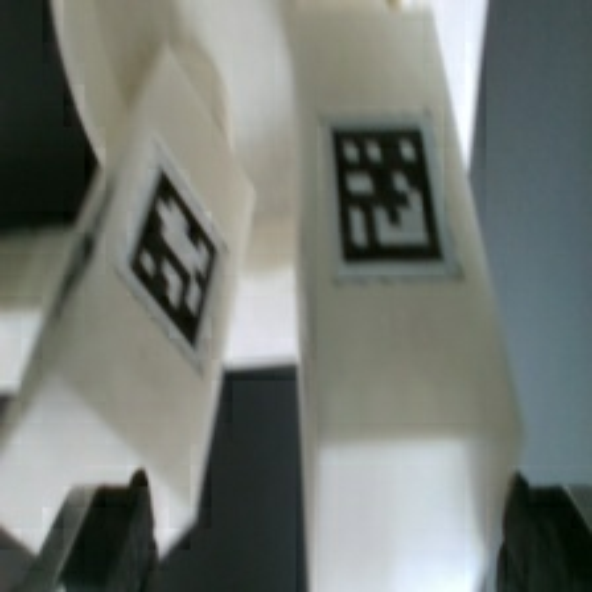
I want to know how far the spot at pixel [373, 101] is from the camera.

roughly 0.095 meters

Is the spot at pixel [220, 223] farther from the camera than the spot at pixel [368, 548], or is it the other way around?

the spot at pixel [220, 223]

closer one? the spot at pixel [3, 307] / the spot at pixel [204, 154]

the spot at pixel [204, 154]

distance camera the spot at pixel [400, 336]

roughly 0.076 meters

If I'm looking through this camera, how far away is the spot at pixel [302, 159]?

roughly 0.090 meters

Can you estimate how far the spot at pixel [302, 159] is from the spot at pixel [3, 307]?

roughly 0.136 meters

